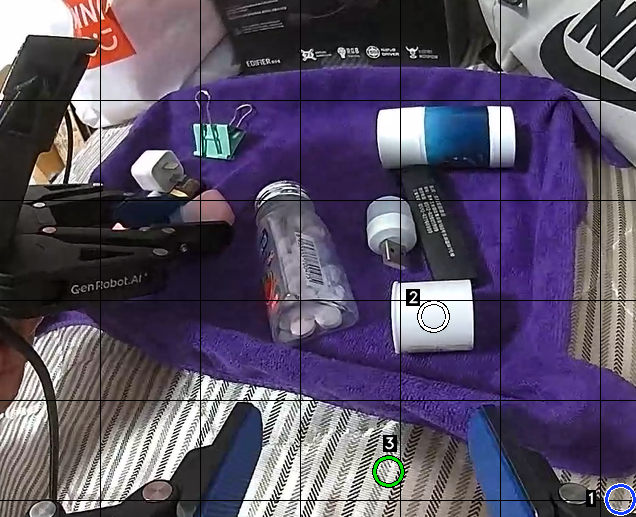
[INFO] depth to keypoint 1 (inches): 4.2
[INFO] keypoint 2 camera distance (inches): 5.9
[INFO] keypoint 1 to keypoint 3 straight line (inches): 3.8
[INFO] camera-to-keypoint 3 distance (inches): 5.8
